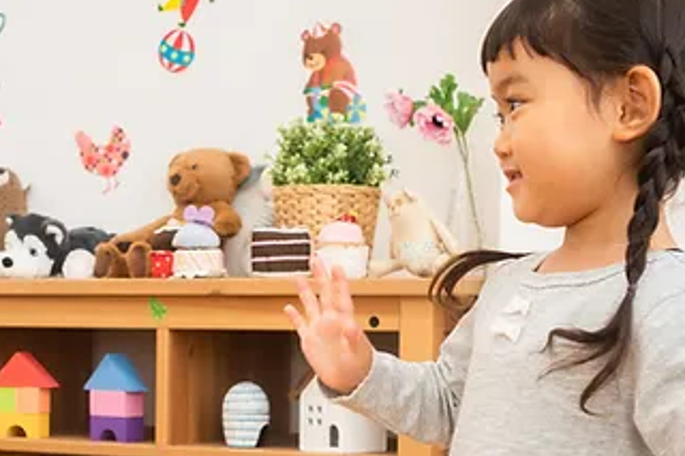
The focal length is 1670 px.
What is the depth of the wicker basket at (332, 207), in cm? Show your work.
Endpoints: (271, 204), (378, 217)
Real span: about 15.0 cm
Apparent span = sqrt((378 - 271)^2 + (217 - 204)^2) = 108 px
Depth = focal length * real span / apparent span = 1670 * 15.0 / 108 = 231.9 cm
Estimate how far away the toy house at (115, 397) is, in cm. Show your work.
Endpoints: (115, 353), (115, 442)
Real span: about 13.0 cm
Apparent span = 442 - 353 = 89 px
Depth = focal length * real span / apparent span = 1670 * 13.0 / 89 = 243.9 cm
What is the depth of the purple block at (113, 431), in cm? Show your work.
Endpoints: (88, 428), (145, 430)
Real span: about 8.3 cm
Apparent span = sqrt((145 - 88)^2 + (430 - 428)^2) = 57 px
Depth = focal length * real span / apparent span = 1670 * 8.3 / 57 = 243.2 cm
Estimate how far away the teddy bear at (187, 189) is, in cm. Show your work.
Endpoints: (237, 152), (135, 278)
Real span: about 24.5 cm
Apparent span = sqrt((237 - 135)^2 + (278 - 152)^2) = 162 px
Depth = focal length * real span / apparent span = 1670 * 24.5 / 162 = 252.6 cm
